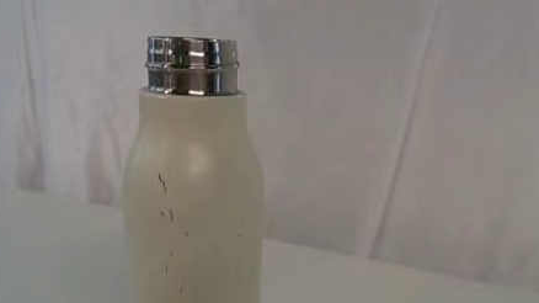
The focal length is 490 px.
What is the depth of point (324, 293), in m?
0.46
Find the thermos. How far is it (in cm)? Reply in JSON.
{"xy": [193, 278], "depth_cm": 20.3}
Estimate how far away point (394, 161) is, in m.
0.54
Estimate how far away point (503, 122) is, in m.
0.49
